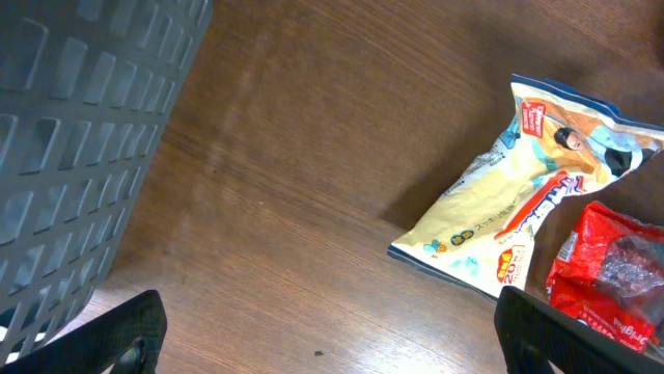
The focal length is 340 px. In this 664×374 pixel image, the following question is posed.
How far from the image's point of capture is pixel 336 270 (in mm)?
327

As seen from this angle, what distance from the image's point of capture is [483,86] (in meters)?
0.310

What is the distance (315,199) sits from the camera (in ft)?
1.046

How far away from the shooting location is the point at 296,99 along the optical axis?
0.308m

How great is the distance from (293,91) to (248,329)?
0.234 metres

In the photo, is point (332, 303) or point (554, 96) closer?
point (554, 96)

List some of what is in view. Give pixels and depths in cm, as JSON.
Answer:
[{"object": "grey basket", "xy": [73, 136], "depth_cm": 16.6}]

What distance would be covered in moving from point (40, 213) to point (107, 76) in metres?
0.077

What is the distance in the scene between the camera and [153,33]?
196 millimetres

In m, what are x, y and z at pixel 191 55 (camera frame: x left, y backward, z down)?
(0.119, -0.283, -0.112)

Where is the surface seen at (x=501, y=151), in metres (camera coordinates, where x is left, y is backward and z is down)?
(-0.151, -0.299, -0.033)

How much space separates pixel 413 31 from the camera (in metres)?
0.303

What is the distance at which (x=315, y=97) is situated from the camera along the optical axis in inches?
12.12

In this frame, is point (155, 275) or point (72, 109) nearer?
point (72, 109)

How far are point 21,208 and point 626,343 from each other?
1.432ft

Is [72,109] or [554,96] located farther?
[554,96]

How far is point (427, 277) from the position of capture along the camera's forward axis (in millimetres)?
330

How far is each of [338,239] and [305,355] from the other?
0.124 meters
